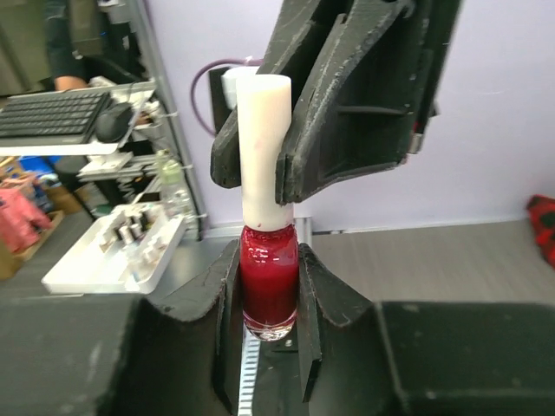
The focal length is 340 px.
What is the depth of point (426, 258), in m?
0.738
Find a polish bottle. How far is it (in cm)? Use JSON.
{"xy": [269, 263], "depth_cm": 10.6}
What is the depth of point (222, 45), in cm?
68.6
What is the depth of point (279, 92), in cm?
8.8
